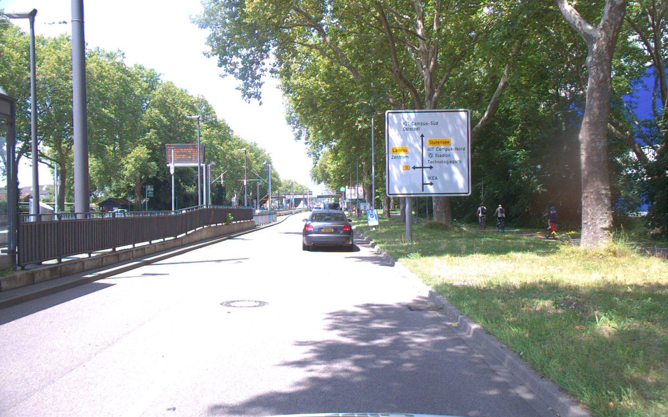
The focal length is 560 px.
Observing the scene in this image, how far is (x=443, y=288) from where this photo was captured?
9634mm

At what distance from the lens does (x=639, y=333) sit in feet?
18.7

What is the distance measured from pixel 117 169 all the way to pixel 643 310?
80.7 meters

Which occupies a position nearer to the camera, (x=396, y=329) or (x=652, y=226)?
(x=396, y=329)

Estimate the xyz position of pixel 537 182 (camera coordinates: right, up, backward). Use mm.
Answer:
(15663, 1668, -44420)

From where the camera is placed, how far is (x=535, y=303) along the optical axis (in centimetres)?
769

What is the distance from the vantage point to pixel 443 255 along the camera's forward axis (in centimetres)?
1533

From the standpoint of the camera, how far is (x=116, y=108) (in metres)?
61.1

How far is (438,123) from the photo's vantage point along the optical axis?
21.9 metres

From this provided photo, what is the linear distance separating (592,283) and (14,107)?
10133mm

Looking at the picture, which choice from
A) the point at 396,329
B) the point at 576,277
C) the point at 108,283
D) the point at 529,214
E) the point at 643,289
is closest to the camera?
the point at 396,329

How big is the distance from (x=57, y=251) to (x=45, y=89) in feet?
144

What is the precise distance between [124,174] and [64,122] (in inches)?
1138

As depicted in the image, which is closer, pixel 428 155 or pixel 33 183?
pixel 33 183

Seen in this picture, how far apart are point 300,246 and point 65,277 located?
1237 centimetres

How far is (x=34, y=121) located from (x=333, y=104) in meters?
26.4

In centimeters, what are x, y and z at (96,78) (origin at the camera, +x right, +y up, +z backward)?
(-2517, 1254, -5819)

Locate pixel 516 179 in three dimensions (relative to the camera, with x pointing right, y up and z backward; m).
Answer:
(13.51, 1.88, -42.98)

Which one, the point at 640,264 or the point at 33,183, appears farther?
the point at 640,264

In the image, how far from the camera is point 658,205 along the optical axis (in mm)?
26700

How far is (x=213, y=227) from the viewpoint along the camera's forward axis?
25.9 meters

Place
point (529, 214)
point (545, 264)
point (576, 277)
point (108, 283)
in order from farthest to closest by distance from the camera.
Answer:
point (529, 214)
point (545, 264)
point (108, 283)
point (576, 277)

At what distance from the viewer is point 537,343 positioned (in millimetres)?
5863
